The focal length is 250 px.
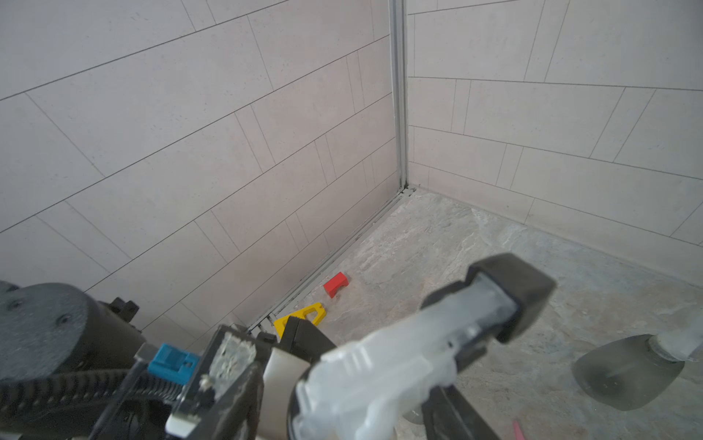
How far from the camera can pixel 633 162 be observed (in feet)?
1.493

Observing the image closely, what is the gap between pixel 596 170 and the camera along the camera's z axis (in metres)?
0.501

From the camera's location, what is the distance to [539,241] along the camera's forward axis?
2.072 feet

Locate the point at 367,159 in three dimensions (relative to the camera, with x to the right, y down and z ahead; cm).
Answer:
(8.2, -21.4, 76.7)

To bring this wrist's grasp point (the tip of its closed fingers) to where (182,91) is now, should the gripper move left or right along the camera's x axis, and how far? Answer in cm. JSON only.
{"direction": "left", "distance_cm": 26.3}

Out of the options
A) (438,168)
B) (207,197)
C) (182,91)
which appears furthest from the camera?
(438,168)

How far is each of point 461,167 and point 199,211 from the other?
2.274ft

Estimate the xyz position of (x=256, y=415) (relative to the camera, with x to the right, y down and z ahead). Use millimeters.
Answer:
(-29, 59, 86)

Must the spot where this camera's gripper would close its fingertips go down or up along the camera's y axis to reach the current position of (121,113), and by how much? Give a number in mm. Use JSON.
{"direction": "up", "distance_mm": 220}

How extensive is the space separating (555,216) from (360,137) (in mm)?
537

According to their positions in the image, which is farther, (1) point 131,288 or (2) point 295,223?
(2) point 295,223

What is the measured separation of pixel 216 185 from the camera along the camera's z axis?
502mm

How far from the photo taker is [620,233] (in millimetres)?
530

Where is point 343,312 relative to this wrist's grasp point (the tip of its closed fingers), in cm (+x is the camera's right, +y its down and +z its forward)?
(0.7, 13.5, 52.5)

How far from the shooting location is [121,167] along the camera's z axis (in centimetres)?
39.3

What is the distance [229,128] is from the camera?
0.476 meters

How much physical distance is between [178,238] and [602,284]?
2.940ft

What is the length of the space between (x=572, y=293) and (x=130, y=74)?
894 mm

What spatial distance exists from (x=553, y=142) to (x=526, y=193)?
13.4 centimetres

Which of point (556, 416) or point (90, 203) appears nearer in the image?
point (90, 203)

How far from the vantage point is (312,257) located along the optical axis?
777mm

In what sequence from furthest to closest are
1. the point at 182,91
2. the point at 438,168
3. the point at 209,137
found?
the point at 438,168, the point at 209,137, the point at 182,91

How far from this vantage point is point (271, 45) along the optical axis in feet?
1.535

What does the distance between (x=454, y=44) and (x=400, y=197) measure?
42.5 centimetres

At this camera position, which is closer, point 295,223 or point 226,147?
point 226,147

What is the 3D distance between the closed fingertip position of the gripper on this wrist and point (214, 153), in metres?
0.493

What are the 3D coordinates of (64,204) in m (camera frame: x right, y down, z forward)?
(-0.412, -0.042, 0.366)
